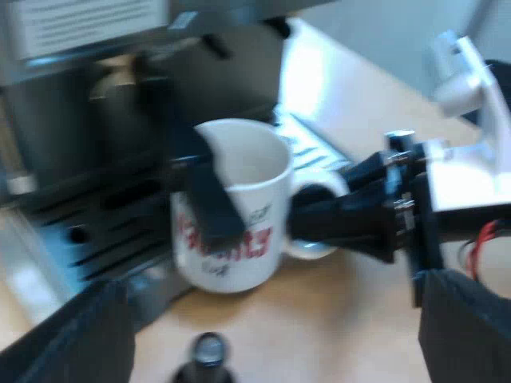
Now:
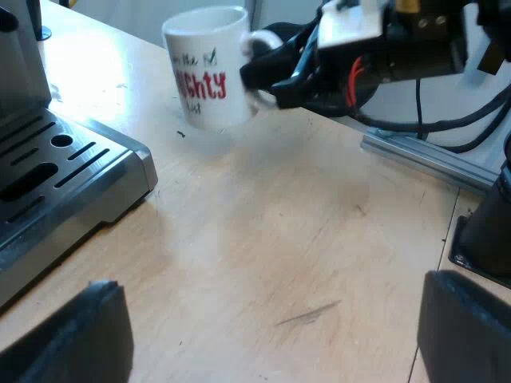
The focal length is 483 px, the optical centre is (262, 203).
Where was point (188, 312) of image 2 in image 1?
[369, 325]
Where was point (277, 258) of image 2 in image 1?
hidden
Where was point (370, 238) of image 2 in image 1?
out of view
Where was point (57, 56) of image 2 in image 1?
hidden
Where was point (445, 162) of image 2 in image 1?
out of view
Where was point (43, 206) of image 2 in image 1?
hidden
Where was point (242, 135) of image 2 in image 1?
hidden
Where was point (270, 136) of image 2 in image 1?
hidden
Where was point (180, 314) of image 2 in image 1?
[360, 325]
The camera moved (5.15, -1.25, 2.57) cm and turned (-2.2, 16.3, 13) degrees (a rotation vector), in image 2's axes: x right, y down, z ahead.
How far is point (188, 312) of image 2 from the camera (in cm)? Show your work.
In image 1: (369, 325)
Lens distortion: small
With the camera's turn undone = (369, 325) rotated by (2.2, -16.3, -13) degrees = (252, 291)
Shift in x = 252 - 188 = 64 px
Pixels from centre = 252 - 262 = -10 px
Depth = (focal length · move right - pixels from centre · move ahead) / shift = (483 · 5.15 - (-10) · 2.57) / 64 = (2487.45 - (-25.7)) / 64 = 2513.15 / 64 = 39.3 cm
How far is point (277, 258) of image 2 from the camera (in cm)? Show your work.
In image 1: hidden, so can't triangulate
Depth ≈ 46.4 cm
